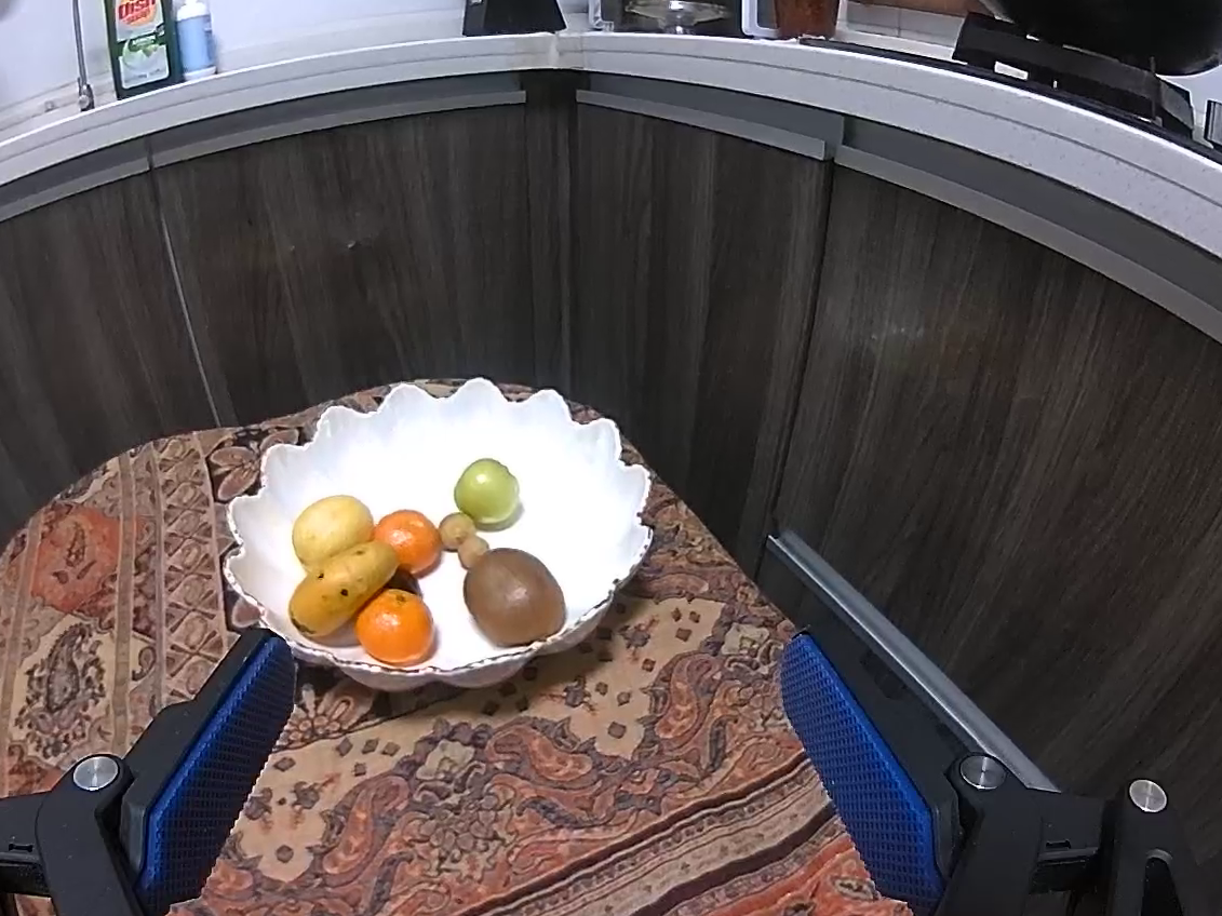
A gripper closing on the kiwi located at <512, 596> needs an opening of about 5.3 cm.
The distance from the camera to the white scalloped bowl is 53.2 cm.
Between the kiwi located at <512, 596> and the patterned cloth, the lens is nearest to the patterned cloth.
